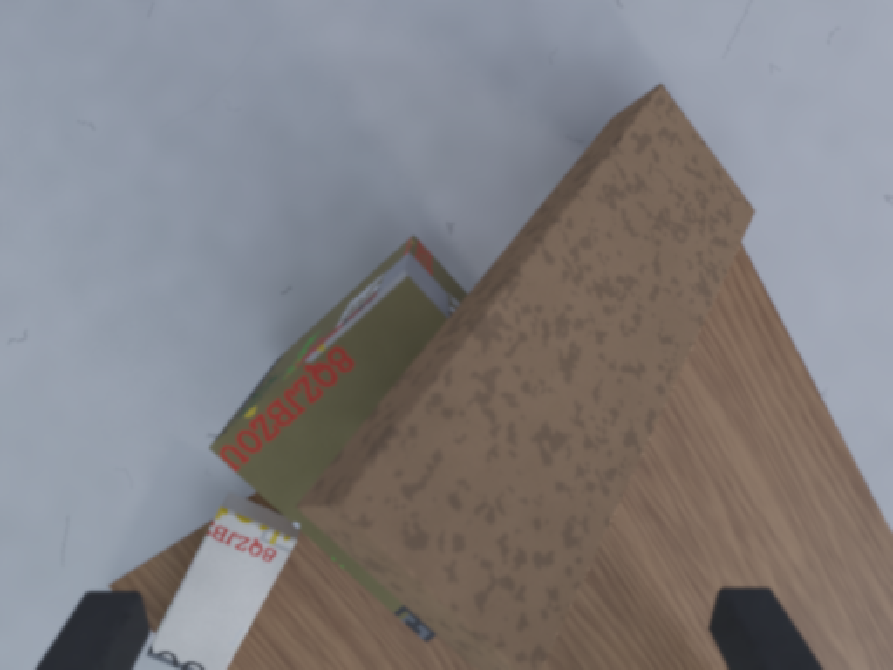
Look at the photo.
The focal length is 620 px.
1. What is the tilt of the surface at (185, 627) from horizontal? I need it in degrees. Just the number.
0
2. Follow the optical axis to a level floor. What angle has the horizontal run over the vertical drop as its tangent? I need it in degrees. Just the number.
16
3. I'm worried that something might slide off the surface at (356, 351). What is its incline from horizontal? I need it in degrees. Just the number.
0
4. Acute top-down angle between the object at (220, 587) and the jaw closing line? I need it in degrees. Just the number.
62
